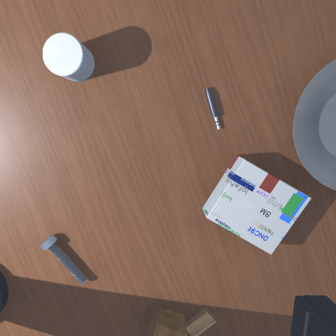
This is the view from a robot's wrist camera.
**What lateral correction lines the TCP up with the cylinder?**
Left 0.068 m.

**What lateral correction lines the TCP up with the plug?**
Right 0.073 m.

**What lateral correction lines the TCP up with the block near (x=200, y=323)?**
Right 0.069 m.

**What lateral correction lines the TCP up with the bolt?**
Left 0.092 m.

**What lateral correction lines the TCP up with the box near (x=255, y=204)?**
Right 0.115 m.

